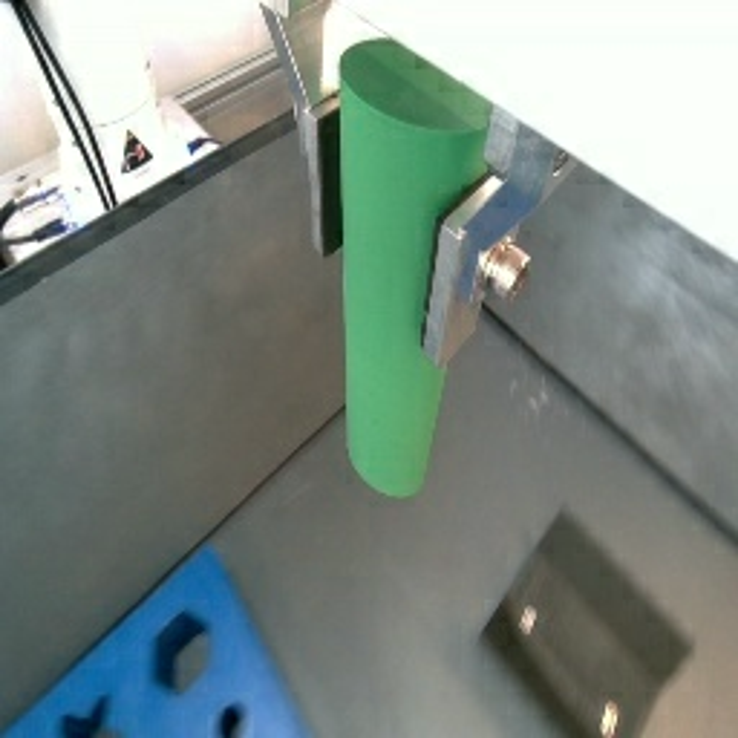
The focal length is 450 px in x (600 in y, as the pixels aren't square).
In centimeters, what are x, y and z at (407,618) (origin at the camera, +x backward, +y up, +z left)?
(-38.7, -15.9, -4.1)

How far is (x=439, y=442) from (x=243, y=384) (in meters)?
0.201

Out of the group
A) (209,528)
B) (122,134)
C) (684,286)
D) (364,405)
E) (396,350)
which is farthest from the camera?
(122,134)

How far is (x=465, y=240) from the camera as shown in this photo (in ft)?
0.396

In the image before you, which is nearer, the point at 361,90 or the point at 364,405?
the point at 361,90

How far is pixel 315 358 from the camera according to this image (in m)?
0.458

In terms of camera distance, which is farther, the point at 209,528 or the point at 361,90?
the point at 209,528

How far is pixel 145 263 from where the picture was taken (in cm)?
37.7

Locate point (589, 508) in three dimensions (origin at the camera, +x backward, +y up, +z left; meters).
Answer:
(-0.434, -0.099, -0.222)

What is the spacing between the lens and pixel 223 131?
2.729ft

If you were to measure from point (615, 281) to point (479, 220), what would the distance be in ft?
1.403

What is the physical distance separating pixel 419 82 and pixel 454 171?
0.024m

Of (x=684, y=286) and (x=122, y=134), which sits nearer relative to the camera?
(x=684, y=286)

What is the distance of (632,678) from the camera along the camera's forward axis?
36.0cm

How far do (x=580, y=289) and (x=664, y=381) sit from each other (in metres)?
0.107

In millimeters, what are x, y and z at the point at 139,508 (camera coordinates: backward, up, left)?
(-381, -87, 187)

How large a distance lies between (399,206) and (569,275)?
425 millimetres

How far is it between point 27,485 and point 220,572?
0.154 m

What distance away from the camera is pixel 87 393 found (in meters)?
0.359

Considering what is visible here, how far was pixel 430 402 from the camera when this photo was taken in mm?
190

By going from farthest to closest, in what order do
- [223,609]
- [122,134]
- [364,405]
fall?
1. [122,134]
2. [223,609]
3. [364,405]

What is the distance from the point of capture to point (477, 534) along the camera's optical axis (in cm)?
42.1

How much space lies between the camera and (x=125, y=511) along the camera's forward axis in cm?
37.5
